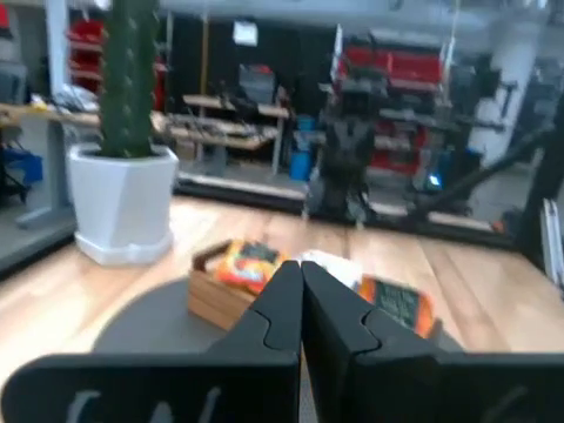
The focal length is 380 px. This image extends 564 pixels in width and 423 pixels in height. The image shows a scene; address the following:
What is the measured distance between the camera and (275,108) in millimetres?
4526

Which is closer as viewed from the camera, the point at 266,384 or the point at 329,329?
the point at 266,384

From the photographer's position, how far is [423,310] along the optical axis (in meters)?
0.35

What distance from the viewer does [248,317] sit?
2.79 inches

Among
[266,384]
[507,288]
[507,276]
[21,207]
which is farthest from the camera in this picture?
[21,207]

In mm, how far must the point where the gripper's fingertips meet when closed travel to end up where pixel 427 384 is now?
72

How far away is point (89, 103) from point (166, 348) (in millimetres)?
2631

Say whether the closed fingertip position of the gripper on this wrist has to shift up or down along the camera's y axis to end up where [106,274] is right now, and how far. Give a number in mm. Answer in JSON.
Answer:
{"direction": "down", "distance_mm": 58}

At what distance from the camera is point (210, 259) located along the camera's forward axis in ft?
1.37

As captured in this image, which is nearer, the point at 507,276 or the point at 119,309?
the point at 119,309

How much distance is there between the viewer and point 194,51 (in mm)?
4837

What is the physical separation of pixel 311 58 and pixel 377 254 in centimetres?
448.1

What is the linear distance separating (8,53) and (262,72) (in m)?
2.86

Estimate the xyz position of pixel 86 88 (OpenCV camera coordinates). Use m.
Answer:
(-2.534, -1.589, 4.801)

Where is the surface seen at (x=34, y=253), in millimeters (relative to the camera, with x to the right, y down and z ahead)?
(-312, 52, 463)

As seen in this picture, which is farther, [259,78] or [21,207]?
[259,78]

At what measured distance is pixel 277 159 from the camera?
4.74 meters

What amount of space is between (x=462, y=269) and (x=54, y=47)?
5.70m

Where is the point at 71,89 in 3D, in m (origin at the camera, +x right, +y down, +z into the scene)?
(-1.455, -0.838, 2.550)

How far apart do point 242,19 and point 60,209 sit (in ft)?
11.01

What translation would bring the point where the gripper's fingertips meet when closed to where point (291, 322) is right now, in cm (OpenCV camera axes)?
(-0.4, 0.0, -4.0)

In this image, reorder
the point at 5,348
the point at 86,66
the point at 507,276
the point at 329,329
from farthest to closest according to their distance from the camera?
the point at 86,66, the point at 507,276, the point at 5,348, the point at 329,329

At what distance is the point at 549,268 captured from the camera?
65.0 centimetres

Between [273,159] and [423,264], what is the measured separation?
4254mm

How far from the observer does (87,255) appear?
0.49 meters

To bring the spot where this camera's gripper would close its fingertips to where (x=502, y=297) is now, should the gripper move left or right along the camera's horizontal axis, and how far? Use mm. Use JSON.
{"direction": "right", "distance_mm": 307}

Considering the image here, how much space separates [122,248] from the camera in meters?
0.48
